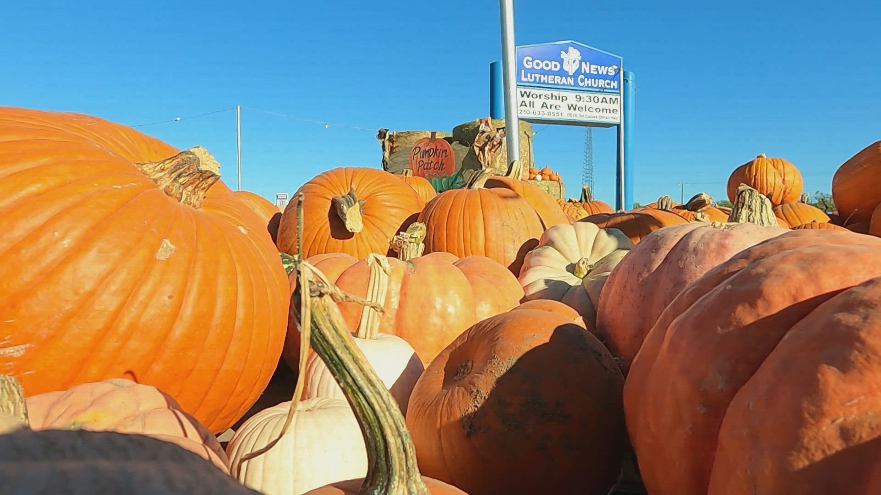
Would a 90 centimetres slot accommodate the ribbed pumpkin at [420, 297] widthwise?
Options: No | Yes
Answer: Yes
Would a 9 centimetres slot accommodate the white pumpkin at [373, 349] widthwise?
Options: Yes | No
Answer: No
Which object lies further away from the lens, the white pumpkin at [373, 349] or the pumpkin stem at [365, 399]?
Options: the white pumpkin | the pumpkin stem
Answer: the white pumpkin
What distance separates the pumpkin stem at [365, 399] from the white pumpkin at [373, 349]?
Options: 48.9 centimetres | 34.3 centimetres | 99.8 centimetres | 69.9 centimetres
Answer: 34.3 centimetres
